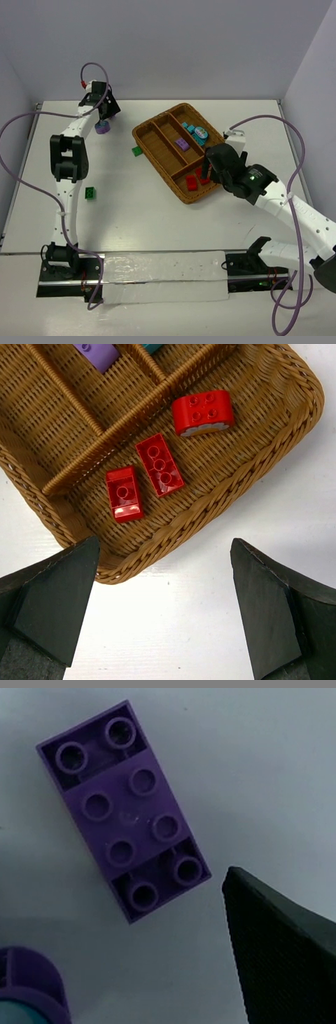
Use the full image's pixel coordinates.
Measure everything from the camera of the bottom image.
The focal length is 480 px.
width of the purple two-by-four lego at pixel (124,810) in scene: 1 in.
